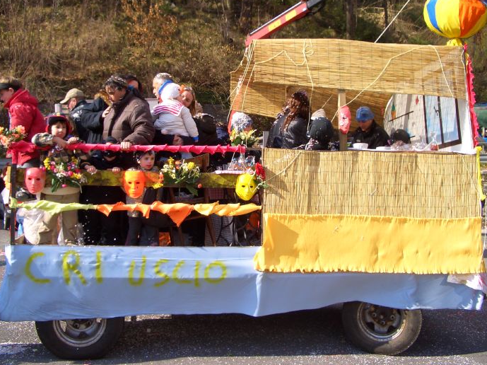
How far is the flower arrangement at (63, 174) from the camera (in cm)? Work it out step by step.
Opposite edges: (46, 174), (83, 175)
Physical size: about 28.8 cm
Size in pixels = sqrt((83 - 46)^2 + (175 - 174)^2) = 37 px
Focal length: about 540 px
Distance = focal length * physical size / size in pixels = 540 * 28.8 / 37 = 420.3 cm
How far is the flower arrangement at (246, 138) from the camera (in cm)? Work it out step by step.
Opposite edges: (229, 138), (259, 138)
Physical size: about 25.9 cm
Size in pixels = 259 - 229 = 30 px
Distance = focal length * physical size / size in pixels = 540 * 25.9 / 30 = 466.2 cm
